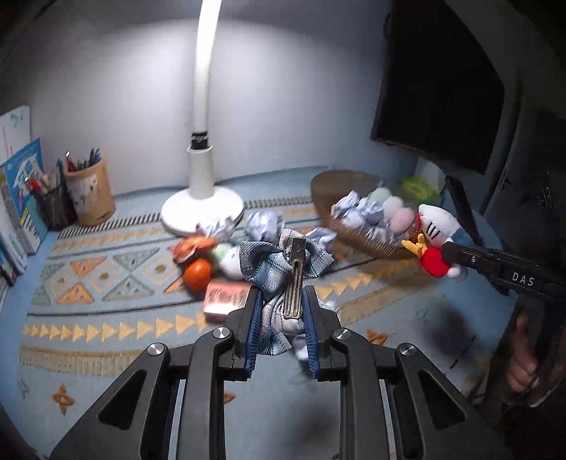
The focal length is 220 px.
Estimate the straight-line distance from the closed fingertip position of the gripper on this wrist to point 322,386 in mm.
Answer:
145

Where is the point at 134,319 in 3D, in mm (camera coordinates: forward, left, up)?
(214, 184, -104)

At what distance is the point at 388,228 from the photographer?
0.358 metres

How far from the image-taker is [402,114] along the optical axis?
39.9cm

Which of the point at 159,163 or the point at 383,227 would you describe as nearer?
the point at 383,227

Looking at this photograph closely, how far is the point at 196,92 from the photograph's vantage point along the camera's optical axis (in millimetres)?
284

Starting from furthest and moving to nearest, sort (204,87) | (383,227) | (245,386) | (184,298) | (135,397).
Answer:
(383,227)
(204,87)
(184,298)
(245,386)
(135,397)

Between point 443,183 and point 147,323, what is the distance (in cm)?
79.4

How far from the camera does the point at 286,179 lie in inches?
20.82

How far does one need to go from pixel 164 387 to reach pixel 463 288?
49.4 centimetres

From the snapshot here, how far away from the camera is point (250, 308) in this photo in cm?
9.6

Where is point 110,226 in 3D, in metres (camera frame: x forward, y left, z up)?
(0.334, 0.336, 0.021)

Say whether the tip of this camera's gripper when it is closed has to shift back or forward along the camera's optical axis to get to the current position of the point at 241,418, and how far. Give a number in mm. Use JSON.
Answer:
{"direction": "forward", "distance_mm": 23}

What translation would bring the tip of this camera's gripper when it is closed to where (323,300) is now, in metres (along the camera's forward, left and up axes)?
(0.152, -0.059, -0.051)

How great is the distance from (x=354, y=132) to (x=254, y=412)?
62.6 centimetres

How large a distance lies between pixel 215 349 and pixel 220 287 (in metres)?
0.193

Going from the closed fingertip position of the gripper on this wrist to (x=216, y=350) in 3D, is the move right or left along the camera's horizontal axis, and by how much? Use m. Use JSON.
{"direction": "left", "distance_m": 0.023}

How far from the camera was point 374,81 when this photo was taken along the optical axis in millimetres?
433

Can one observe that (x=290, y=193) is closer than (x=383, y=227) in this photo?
No

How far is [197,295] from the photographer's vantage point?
261mm

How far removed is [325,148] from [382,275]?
35.9 centimetres

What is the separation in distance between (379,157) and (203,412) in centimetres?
71.6

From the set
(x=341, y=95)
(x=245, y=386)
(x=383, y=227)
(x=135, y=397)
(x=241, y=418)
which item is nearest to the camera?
(x=135, y=397)

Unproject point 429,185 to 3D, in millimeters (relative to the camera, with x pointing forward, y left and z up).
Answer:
(563, -474, 162)

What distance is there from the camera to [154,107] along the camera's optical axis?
1.057 ft

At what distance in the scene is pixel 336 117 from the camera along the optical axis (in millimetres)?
479

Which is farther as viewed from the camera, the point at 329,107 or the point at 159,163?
the point at 329,107
